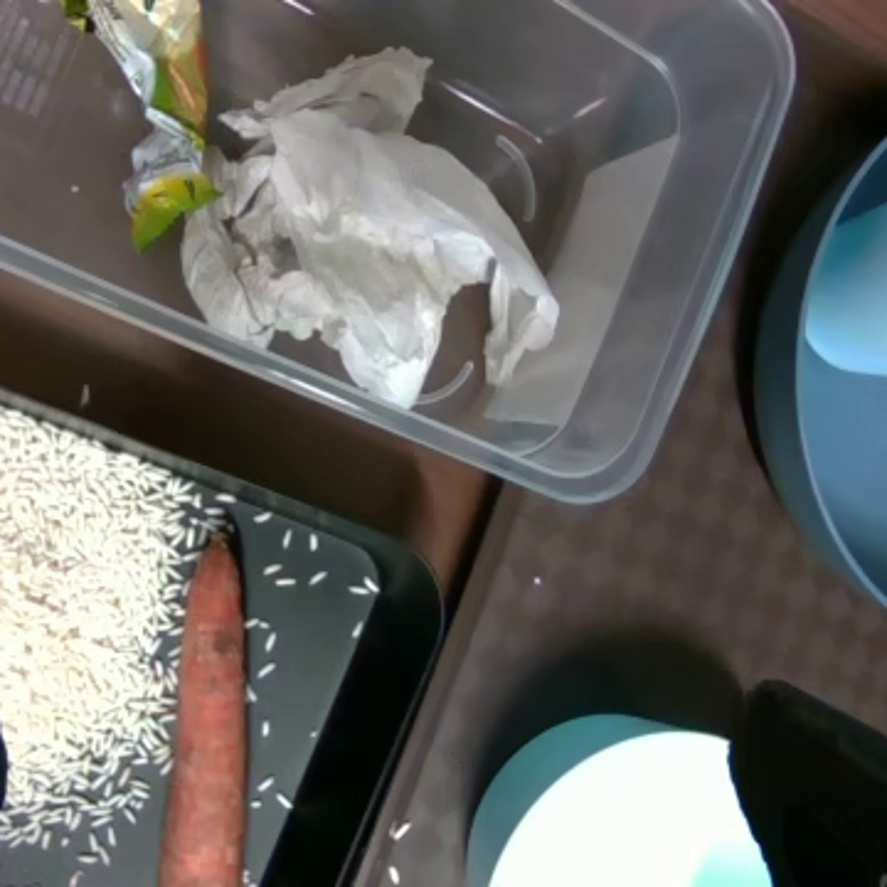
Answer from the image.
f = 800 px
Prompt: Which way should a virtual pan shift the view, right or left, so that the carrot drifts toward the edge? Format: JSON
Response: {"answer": "right"}

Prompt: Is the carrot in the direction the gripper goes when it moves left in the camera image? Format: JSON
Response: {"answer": "yes"}

